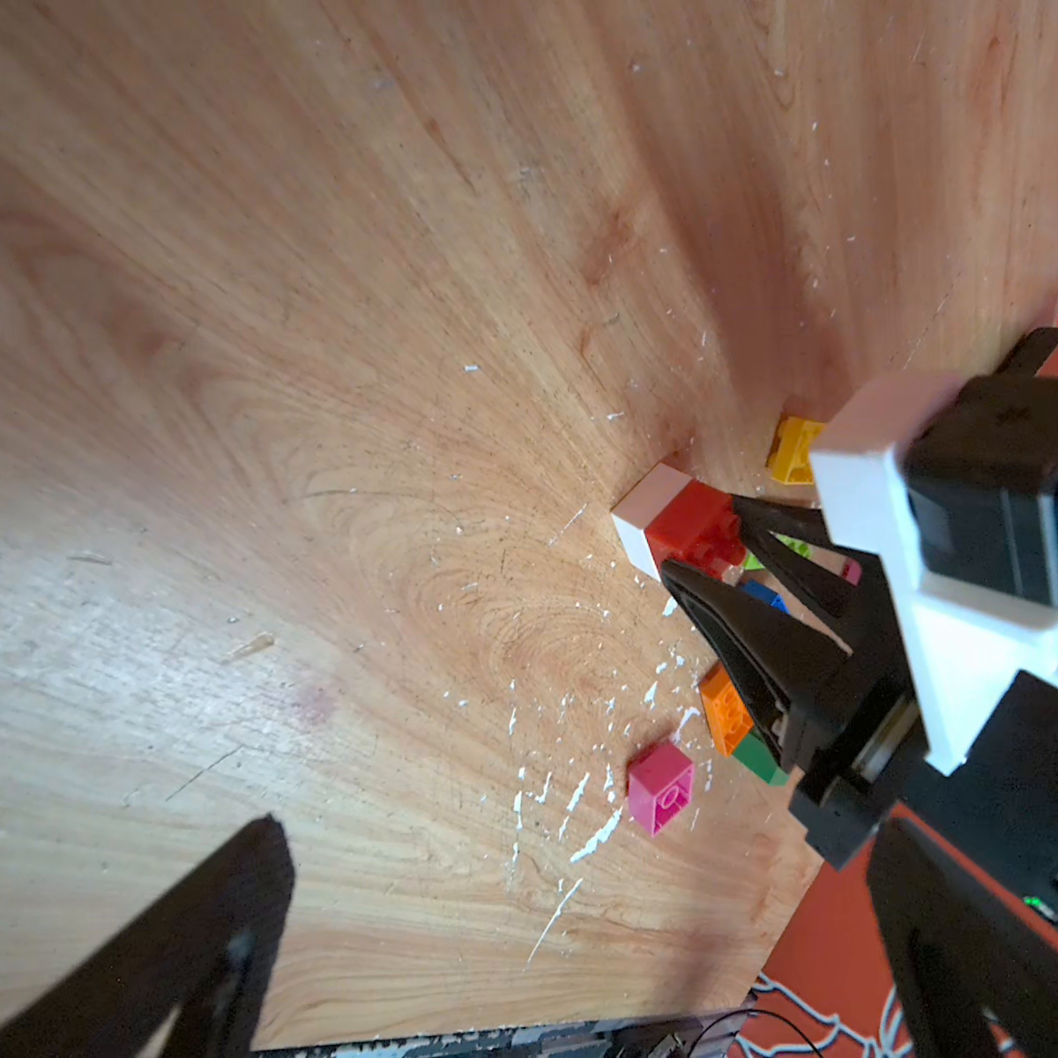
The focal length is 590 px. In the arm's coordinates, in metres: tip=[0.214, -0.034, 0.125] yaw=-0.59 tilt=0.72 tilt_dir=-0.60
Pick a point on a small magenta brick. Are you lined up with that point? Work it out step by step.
Small magenta brick: pixel (658, 777)
Going straight down, the gripper lands at: (320, 560)
Gap right in the image ≈ 0.139 m
Gap up in the image ≈ -0.175 m
Image right, in the arm's axes = (cos(yaw), sin(yaw)) = (cos(-0.59), sin(-0.59)) = (0.831, -0.556)
Image up, in the arm's axes = (-sin(yaw), cos(yaw)) = (0.556, 0.831)
Move = gap right * image right + gap up * image up = 0.139 * (0.831, -0.556) + (-0.175) * (0.556, 0.831) = (0.018, -0.223) m
Goal = tip + move = (0.214, -0.034) + (0.018, -0.223) = (0.232, -0.257) m
Distance to move = sqrt(0.018^2 + (-0.223)^2) = 0.224 m
Lined up (within 0.02 m)? 0.224 >= 0.02, so no
